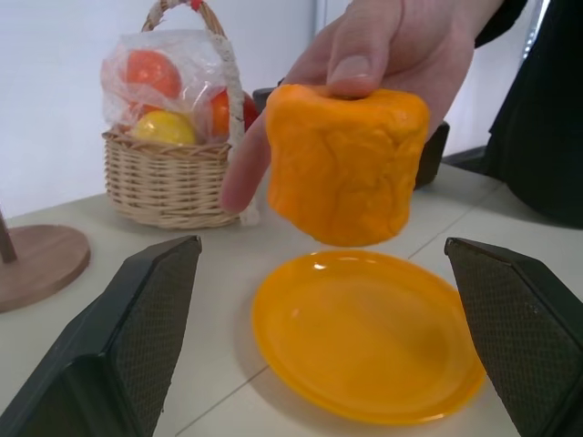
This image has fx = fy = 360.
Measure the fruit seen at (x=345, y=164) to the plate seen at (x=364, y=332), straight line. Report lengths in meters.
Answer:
0.23 meters
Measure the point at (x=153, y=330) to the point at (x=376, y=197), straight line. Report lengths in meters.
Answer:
0.08 meters
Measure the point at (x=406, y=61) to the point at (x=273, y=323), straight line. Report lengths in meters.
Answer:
0.23 meters
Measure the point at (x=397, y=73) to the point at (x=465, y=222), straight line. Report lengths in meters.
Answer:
0.41 meters
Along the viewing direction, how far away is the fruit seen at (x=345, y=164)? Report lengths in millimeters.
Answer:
114 millimeters
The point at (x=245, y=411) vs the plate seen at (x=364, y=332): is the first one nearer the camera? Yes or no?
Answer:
Yes
